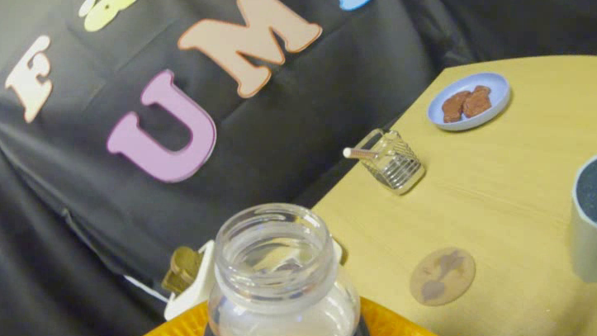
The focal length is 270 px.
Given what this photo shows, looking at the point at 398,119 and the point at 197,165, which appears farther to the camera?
the point at 398,119

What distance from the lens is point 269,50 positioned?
0.657 metres

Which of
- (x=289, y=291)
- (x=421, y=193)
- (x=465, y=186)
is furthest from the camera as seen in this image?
(x=421, y=193)

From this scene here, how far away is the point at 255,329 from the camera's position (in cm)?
8.3

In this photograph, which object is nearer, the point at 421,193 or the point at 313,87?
the point at 421,193

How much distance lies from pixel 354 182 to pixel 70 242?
2.585ft

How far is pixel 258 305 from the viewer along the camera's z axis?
81 millimetres

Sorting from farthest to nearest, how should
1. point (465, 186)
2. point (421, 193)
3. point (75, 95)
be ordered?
point (75, 95) → point (421, 193) → point (465, 186)

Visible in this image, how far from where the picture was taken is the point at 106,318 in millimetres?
457

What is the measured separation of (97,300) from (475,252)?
81.8 cm

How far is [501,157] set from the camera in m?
0.332

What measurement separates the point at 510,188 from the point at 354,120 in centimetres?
51.0

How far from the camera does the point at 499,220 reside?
0.256 m

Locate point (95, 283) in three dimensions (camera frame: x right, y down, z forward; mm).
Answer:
(-545, 335, 504)

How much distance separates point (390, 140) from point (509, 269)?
29.2cm

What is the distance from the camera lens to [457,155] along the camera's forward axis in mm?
417

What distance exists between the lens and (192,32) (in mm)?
607

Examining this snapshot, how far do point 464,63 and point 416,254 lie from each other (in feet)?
2.980

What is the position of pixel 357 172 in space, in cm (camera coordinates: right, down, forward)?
(13.9, 1.2, 62.4)

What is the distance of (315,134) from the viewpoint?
28.47 inches

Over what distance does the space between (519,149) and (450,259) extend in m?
0.233

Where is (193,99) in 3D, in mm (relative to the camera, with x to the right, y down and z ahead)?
(-265, -206, 639)

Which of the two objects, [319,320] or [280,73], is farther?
[280,73]
